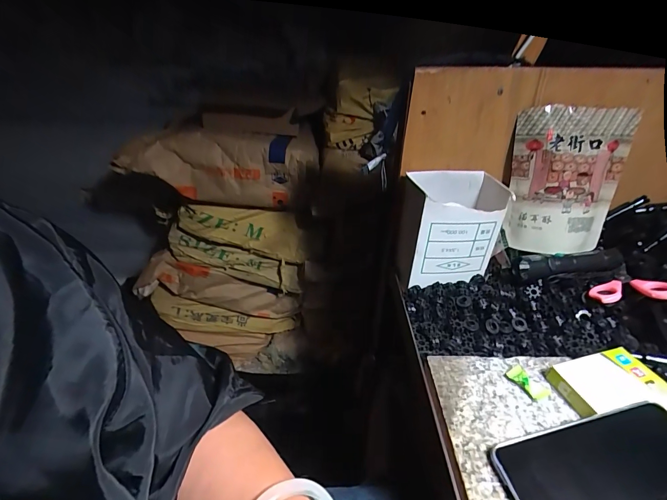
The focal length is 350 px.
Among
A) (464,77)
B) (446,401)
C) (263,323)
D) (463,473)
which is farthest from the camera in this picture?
(263,323)

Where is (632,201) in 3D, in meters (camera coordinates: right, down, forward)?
(0.470, -0.077, 0.541)

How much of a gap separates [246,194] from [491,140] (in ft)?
2.218

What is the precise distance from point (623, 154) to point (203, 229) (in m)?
0.977

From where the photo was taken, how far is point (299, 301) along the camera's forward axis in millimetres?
1242

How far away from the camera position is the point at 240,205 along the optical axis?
1015 millimetres

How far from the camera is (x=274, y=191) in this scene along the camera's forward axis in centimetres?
96.7

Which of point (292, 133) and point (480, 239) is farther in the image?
point (292, 133)

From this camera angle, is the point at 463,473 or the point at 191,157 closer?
the point at 463,473

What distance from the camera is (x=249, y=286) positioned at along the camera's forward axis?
1.214m

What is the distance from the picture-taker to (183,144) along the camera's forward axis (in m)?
0.918

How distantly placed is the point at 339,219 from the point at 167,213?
65.4 centimetres

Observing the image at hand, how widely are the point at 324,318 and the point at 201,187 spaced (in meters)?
0.615

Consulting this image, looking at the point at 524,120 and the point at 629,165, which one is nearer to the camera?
the point at 524,120

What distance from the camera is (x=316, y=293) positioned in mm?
1210

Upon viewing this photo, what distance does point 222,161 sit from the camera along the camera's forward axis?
0.922 meters

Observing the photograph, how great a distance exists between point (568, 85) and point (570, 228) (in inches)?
7.38

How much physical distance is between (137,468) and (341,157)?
0.882 meters

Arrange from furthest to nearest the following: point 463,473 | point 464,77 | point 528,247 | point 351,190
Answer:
point 351,190, point 528,247, point 464,77, point 463,473

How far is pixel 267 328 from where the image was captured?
1314mm

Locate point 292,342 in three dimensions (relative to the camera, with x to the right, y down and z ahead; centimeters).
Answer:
(-16.0, 35.8, 133.7)

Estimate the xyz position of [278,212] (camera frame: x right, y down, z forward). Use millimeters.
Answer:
(-163, -111, 1028)

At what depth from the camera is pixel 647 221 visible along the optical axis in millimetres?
527
